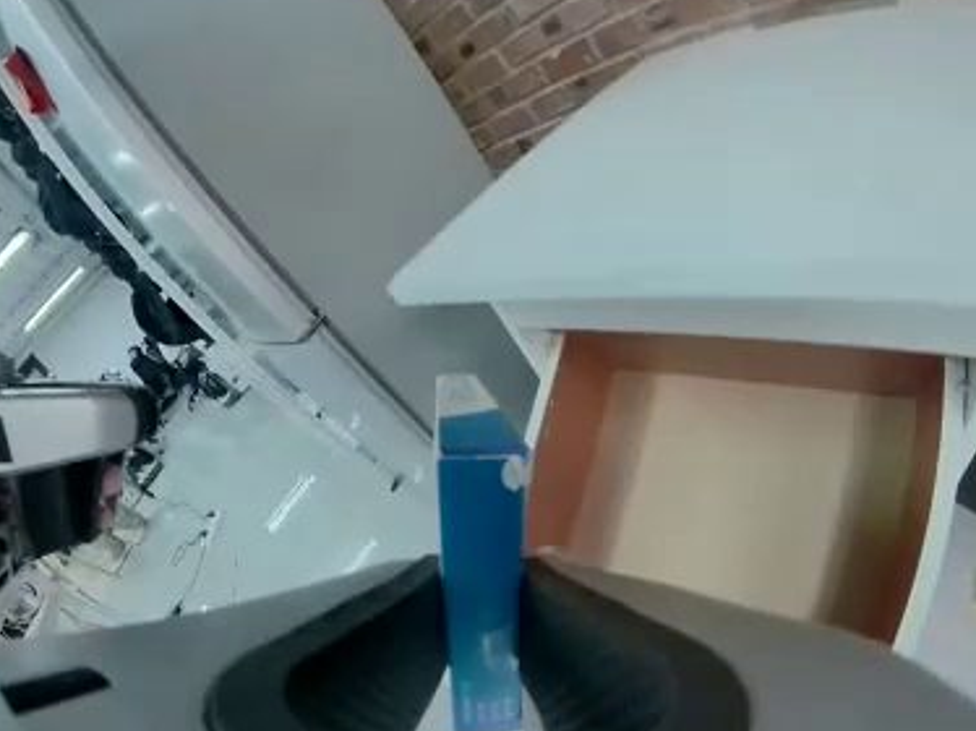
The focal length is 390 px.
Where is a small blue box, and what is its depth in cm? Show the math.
Position in the image: (478, 481)
Endpoints: (439, 554), (523, 554)
Size in the image = 523 - 439 = 84 px
Actual size ≈ 2.1 cm
Distance from the camera = focal length * actual size / size in the image = 390 * 2.1 / 84 = 9.8 cm
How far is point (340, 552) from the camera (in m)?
1.40
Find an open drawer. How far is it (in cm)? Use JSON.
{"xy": [763, 492], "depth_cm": 26.5}
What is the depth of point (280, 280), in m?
0.54
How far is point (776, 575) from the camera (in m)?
0.24
